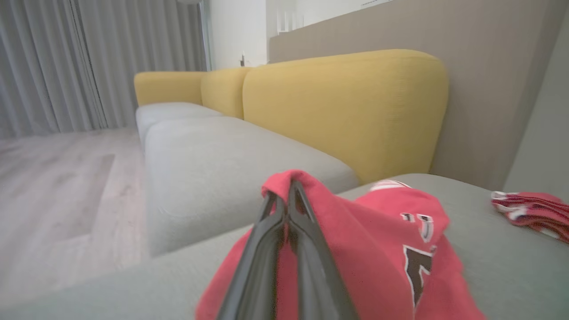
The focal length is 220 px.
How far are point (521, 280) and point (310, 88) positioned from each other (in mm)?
794

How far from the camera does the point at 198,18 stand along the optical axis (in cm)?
288.8

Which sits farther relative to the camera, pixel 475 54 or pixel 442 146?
pixel 442 146

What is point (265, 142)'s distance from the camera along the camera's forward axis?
797 mm

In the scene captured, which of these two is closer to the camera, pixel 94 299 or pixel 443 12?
pixel 94 299

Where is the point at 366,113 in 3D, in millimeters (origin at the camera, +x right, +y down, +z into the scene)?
(251, -173, 662)

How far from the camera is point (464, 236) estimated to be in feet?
0.97

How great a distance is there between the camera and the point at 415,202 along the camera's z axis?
265 millimetres

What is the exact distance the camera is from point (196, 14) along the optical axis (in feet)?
9.38

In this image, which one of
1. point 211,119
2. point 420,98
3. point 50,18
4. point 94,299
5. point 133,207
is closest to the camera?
point 94,299

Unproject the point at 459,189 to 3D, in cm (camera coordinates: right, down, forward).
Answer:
(37.7, 4.1, 46.0)

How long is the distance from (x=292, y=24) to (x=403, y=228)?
187.7 centimetres

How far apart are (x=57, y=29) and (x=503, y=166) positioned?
384.0 cm

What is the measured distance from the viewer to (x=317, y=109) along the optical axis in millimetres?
846

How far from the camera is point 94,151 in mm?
1849

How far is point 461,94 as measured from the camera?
686 millimetres

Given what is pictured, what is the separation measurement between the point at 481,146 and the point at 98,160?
228.4 centimetres
